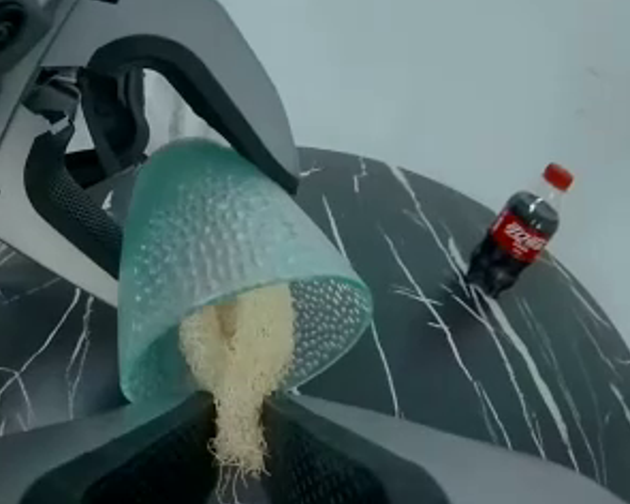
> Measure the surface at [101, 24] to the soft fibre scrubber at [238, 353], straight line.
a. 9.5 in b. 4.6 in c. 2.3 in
b.
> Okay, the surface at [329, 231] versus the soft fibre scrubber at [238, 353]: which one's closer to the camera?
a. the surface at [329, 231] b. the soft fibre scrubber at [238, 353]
b.
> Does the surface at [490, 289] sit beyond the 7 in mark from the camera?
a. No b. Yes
b.
